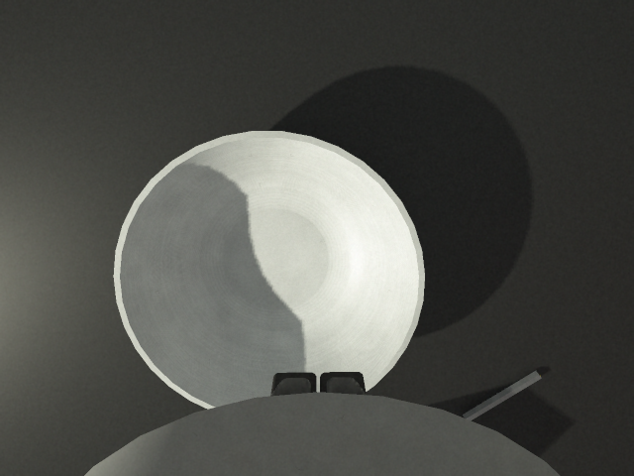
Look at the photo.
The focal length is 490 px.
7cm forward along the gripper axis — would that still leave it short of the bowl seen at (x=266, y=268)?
yes
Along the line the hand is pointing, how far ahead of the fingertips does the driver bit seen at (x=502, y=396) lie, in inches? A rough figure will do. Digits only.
7
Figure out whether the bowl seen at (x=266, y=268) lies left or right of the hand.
left
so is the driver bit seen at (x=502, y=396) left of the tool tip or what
no
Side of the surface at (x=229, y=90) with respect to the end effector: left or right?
left
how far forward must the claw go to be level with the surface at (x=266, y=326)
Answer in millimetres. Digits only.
168
